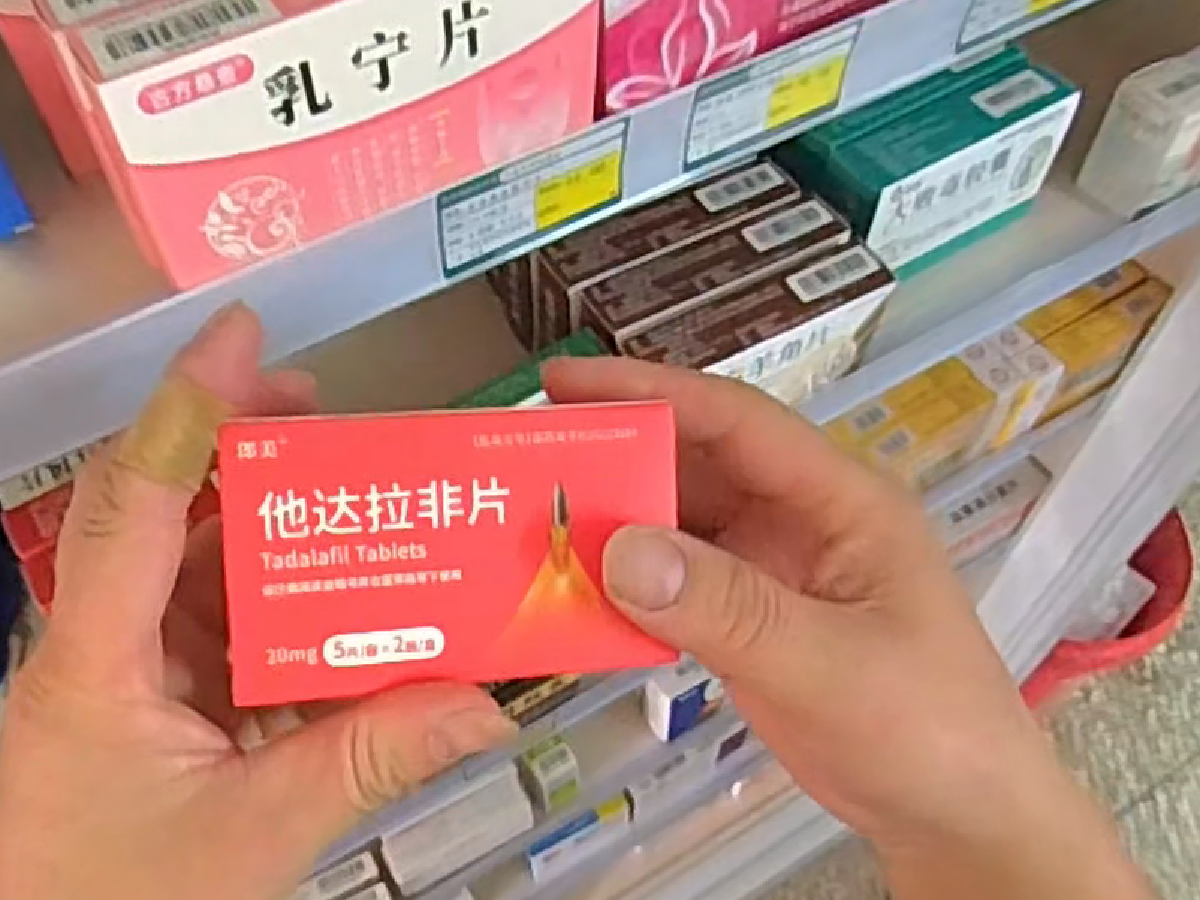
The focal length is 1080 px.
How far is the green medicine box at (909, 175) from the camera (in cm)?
58.0
